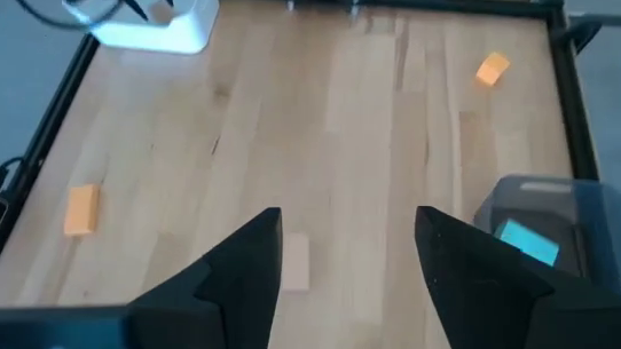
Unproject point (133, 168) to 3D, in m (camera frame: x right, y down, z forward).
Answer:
(-0.242, -0.008, 0.505)

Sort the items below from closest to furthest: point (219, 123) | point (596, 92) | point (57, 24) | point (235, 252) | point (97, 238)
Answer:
point (235, 252), point (97, 238), point (219, 123), point (57, 24), point (596, 92)

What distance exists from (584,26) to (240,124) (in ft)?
1.735

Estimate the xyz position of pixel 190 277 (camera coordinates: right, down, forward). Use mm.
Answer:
(-21, 18, 65)

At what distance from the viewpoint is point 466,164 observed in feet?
1.620

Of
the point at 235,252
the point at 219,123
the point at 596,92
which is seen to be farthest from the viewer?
the point at 596,92

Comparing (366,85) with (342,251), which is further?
(366,85)

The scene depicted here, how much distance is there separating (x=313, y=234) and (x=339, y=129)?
0.153 m

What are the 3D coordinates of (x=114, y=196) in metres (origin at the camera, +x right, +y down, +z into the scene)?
(-0.260, 0.029, 0.490)

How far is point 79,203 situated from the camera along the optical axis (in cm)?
47.4

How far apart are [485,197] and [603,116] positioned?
4.422 feet

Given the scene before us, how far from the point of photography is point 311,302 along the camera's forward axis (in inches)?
17.02

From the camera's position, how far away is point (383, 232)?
0.462m

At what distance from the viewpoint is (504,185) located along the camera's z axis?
40.5 cm

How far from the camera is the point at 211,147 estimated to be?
51.5 centimetres

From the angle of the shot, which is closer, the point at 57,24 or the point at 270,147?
the point at 270,147

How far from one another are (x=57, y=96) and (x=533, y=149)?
2.266 ft

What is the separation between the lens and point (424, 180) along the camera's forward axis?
487 millimetres

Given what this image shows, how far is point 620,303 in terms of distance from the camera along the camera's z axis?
5.7cm

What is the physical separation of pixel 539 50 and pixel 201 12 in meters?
0.520

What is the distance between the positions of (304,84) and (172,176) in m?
0.231

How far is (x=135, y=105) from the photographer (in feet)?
1.792

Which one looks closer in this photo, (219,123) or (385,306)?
(385,306)
